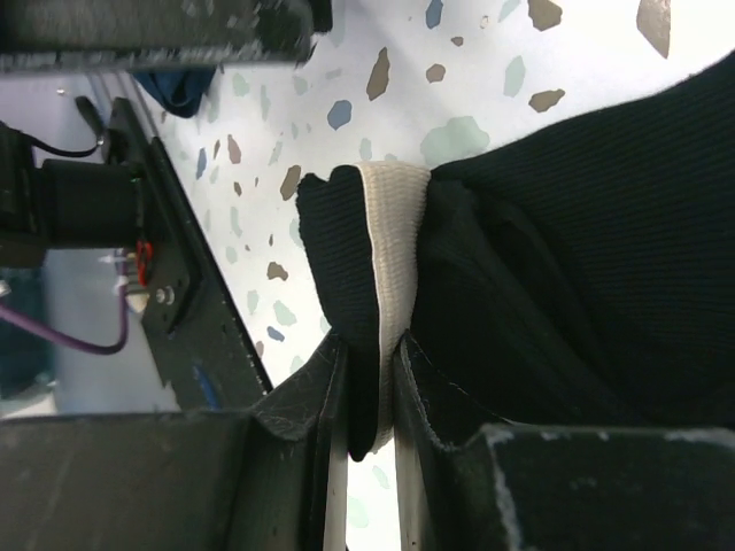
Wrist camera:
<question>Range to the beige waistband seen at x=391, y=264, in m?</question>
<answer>0.124 meters</answer>
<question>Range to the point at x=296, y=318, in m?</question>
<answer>0.229 meters</answer>
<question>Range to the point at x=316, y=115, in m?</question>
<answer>0.206 meters</answer>
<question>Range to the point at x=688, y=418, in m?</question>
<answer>0.104 meters</answer>
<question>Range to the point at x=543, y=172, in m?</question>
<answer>0.125 meters</answer>
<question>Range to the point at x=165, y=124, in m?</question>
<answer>0.328 meters</answer>
